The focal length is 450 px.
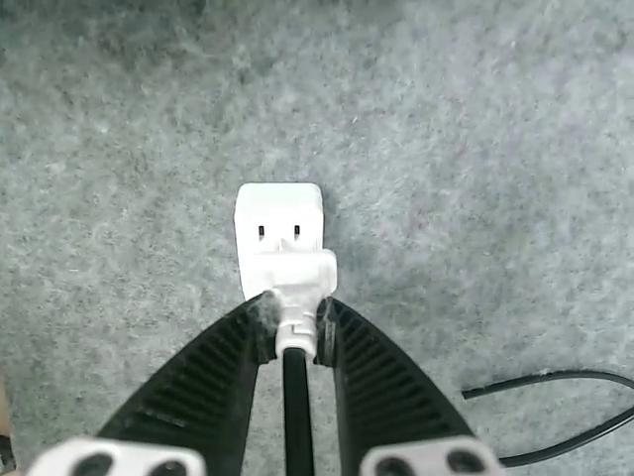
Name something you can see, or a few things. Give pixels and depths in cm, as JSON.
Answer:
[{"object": "white outlet socket", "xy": [279, 233], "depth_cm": 14.8}]

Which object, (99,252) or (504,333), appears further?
(504,333)

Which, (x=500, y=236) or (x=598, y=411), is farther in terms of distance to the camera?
(x=598, y=411)

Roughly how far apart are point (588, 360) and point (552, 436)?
2.03 inches

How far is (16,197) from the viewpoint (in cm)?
17.0

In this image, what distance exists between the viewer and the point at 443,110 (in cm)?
16.2

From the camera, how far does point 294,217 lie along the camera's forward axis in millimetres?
147

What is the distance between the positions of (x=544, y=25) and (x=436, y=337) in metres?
0.131

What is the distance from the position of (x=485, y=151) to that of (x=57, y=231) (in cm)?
16.9

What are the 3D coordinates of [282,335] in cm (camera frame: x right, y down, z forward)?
(-1.2, 2.5, 11.6)

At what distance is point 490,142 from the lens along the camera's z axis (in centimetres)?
16.8

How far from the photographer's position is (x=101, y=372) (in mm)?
206

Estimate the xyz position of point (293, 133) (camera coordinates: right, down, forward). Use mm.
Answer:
(-12, -39, 164)

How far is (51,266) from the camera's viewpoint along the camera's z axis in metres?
0.182

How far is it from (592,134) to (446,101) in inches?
2.31

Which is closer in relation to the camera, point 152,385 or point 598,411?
point 152,385

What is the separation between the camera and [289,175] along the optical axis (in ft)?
0.559

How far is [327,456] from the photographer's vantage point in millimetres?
236
